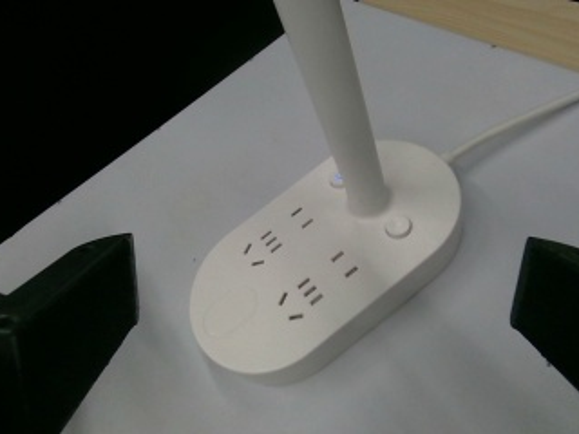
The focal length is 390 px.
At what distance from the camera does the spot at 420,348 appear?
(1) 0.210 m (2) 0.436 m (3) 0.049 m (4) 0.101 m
1
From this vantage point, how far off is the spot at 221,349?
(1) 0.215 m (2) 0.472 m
1
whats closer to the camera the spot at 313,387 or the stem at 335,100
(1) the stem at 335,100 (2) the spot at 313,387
1
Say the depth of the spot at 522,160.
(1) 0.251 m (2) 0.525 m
1
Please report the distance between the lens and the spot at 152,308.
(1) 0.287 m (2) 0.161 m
1
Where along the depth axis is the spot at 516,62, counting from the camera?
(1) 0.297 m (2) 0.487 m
1
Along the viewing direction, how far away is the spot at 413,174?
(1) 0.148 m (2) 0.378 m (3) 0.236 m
3
